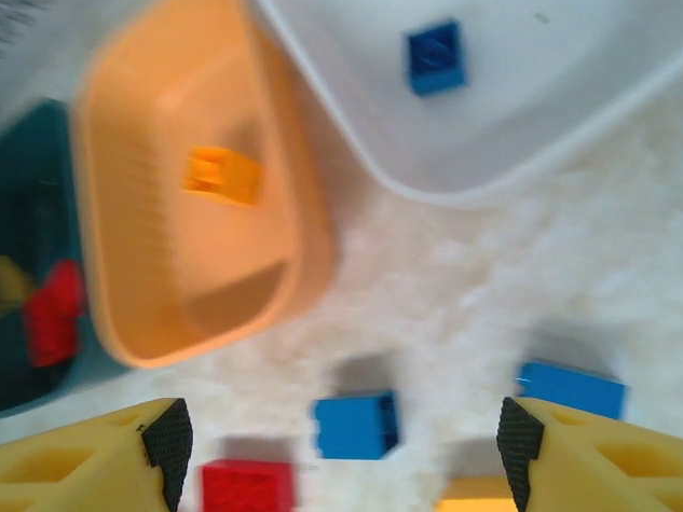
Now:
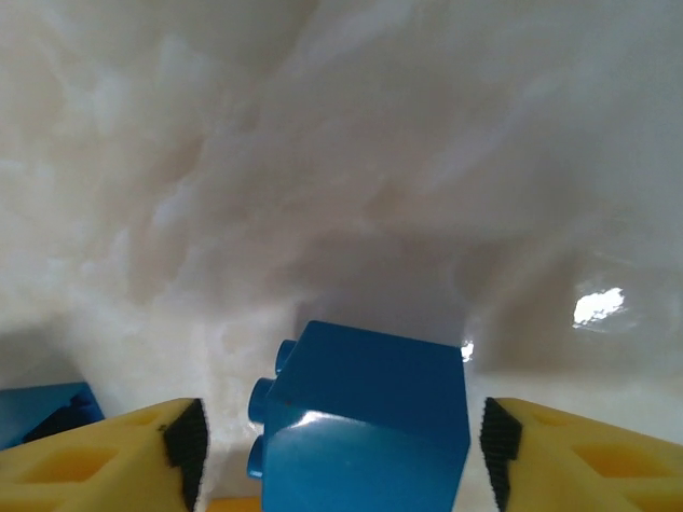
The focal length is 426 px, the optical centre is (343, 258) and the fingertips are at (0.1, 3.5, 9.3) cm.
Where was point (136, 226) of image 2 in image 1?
[449, 306]
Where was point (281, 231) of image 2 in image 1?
[522, 311]
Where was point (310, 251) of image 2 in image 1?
[536, 322]
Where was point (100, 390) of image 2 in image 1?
[402, 394]
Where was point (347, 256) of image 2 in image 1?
[555, 324]
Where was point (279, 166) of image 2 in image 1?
[525, 282]
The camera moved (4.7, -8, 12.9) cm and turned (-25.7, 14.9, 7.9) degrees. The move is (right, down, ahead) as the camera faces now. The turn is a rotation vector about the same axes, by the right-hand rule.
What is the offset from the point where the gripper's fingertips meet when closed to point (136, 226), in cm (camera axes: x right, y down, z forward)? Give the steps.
In image 1: (449, 306)
Lens distortion: small
With the camera's turn undone = (449, 306) rotated by (25.7, -14.9, -7.9) degrees = (329, 102)
Parallax in x = 329 - 136 = 193 px
Pixels from centre = 329 - 343 = -14 px
Depth = (focal length * move right - pixels from centre * move ahead) / parallax = (426 * 4.7 - (-14) * 12.9) / 193 = (2002.2 - (-180.6)) / 193 = 2182.8 / 193 = 11.3 cm
Right of the camera = (x - centre x) * depth / focal length = (136 - 343) * 11.3 / 426 = -5.5 cm
Down from the camera = (y - centre y) * depth / focal length = (226 - 258) * 11.3 / 426 = -0.8 cm
From the fingertips = (right, down, depth) - fingertips = (-5.5, -0.8, 11.3) - (0.1, 3.5, 9.3) = (-5.6, -4.3, 2.0) cm
Between the fingers? no
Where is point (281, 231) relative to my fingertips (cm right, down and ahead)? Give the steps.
In image 1: (522, 311)
Lens distortion: small
With the camera's turn undone = (522, 311) rotated by (25.7, -14.9, -7.9) degrees = (399, 99)
Parallax in y = 99 - 231 = -132 px
Pixels from centre = 99 - 258 = -159 px
Depth = (focal length * move down - pixels from centre * move ahead) / parallax = (426 * (-8) - (-159) * 12.9) / (-132) = (-3408 - (-2051.1)) / (-132) = -1356.9 / (-132) = 10.3 cm
Right of the camera = (x - centre x) * depth / focal length = (281 - 343) * 10.3 / 426 = -1.5 cm
Down from the camera = (y - centre y) * depth / focal length = (231 - 258) * 10.3 / 426 = -0.7 cm
From the fingertips = (right, down, depth) - fingertips = (-1.5, -0.7, 10.3) - (0.1, 3.5, 9.3) = (-1.6, -4.2, 1.0) cm
Between the fingers? no
